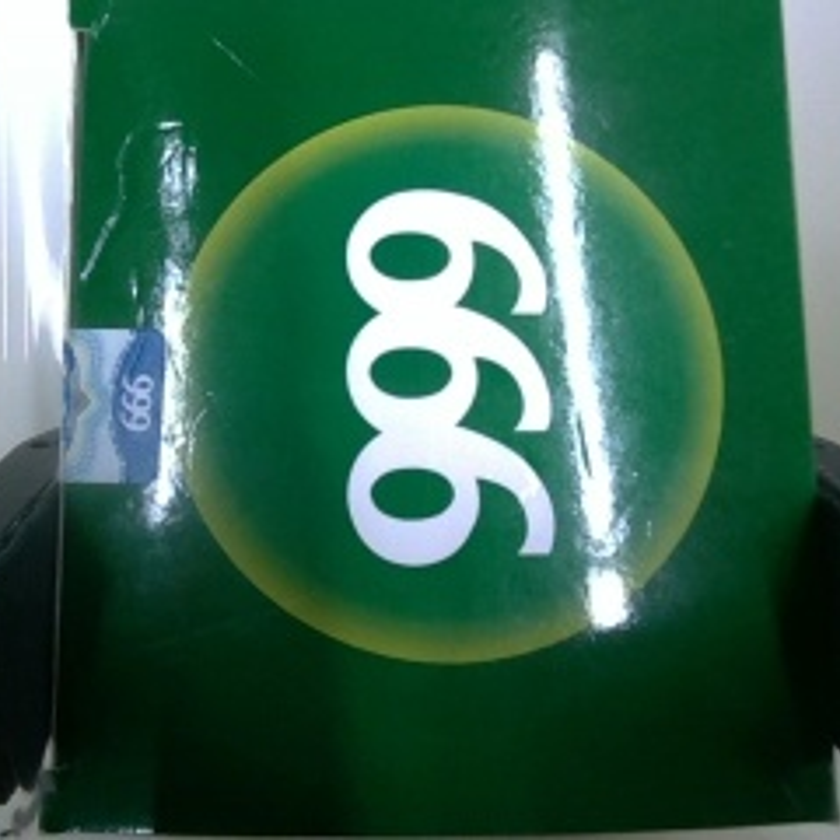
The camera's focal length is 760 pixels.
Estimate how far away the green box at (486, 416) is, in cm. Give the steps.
Real span ≈ 7.6 cm
Opposite edges: (68, 416), (806, 416)
Span in the image = 806 - 68 = 738 px
Distance from the camera = focal length × real span / span in the image = 760 × 7.6 / 738 = 7.8 cm
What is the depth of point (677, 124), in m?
0.080
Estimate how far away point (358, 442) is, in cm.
7.7
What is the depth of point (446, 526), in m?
0.077
